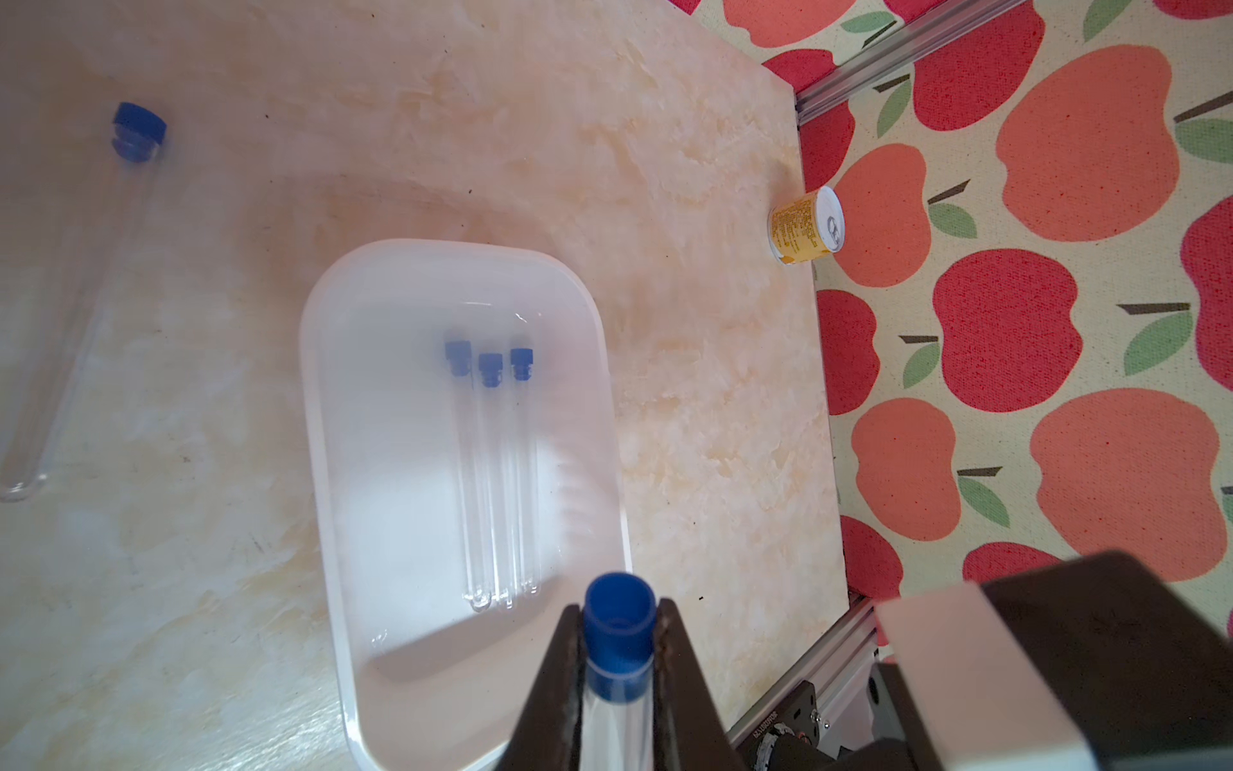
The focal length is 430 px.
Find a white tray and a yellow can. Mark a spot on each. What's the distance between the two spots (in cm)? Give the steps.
White tray: at (438, 665), depth ≈ 26.1 cm
Yellow can: at (806, 223), depth ≈ 51.6 cm
Offset across the image ≈ 47.8 cm
Depth offset = 51.6 - 26.1 = 25.5 cm
Total distance = √(offset across the image² + depth offset²) = √(47.8² + 25.5²) = 54.2 cm
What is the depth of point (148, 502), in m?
0.193
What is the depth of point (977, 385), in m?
0.554
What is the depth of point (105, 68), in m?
0.195
